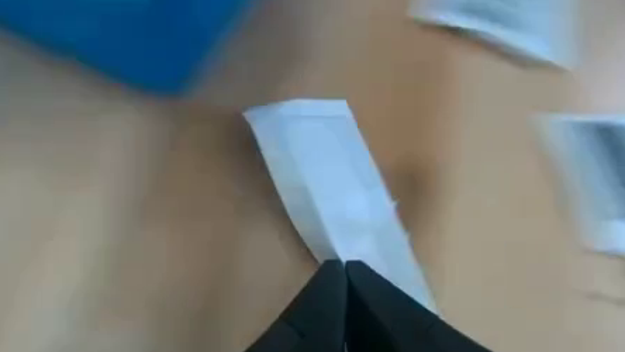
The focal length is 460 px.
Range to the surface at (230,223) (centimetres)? 10.6cm
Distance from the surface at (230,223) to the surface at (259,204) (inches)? 0.3in
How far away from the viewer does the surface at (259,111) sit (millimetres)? 123mm
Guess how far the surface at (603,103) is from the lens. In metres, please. 0.153m
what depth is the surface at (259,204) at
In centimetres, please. 11.0cm
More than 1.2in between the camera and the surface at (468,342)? yes
